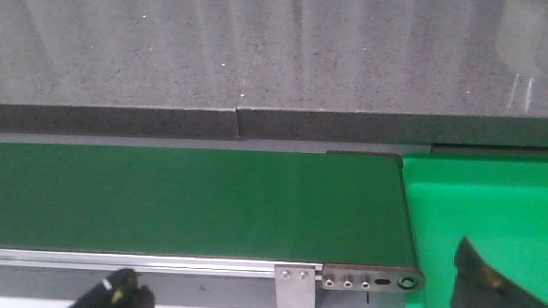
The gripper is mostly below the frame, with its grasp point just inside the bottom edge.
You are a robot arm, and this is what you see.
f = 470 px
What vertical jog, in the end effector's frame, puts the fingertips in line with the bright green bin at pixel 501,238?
0.167 meters down

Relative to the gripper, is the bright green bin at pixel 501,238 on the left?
no

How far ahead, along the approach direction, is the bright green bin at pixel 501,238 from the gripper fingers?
0.337 meters

